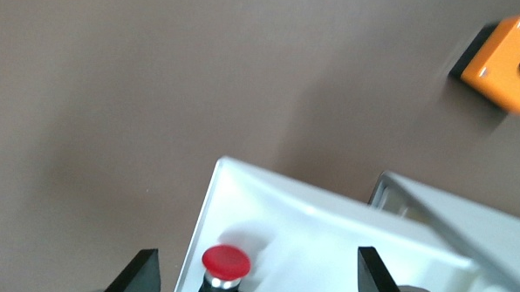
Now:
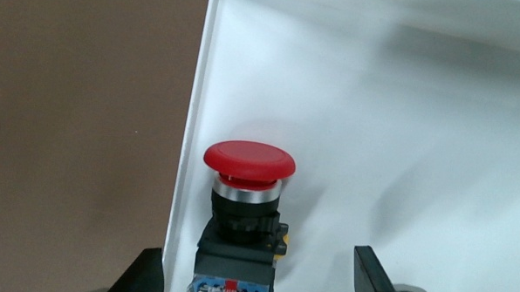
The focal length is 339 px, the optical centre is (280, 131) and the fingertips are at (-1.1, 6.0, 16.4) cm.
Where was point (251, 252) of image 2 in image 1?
out of view
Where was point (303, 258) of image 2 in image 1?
out of view
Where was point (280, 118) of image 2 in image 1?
[245, 231]
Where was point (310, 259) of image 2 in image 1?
out of view
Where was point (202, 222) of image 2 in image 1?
[196, 289]
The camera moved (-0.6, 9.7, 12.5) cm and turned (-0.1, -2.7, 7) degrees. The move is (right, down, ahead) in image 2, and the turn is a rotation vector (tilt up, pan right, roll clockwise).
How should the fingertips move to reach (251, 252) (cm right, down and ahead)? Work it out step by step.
In image 1: out of view, so can't triangulate
Estimated depth ≈ 13.9 cm
Right of the camera = (x - centre x) · depth / focal length = (251 - 280) · 13.9 / 339 = -1.2 cm
Down from the camera = (y - centre y) · depth / focal length = (252 - 131) · 13.9 / 339 = 5.0 cm
Offset = (right, down, depth) - fingertips = (-1.2, 5.0, 13.9) - (-1.1, 6.0, 16.4) = (-0.1, -1.0, -2.5) cm
Between the fingers? maybe
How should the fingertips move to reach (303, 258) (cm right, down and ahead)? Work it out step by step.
In image 1: out of view, so can't triangulate
Estimated depth ≈ 19.0 cm
Right of the camera = (x - centre x) · depth / focal length = (303 - 280) · 19.0 / 339 = 1.3 cm
Down from the camera = (y - centre y) · depth / focal length = (258 - 131) · 19.0 / 339 = 7.1 cm
Offset = (right, down, depth) - fingertips = (1.3, 7.1, 19.0) - (-1.1, 6.0, 16.4) = (2.4, 1.1, 2.6) cm
Between the fingers? no
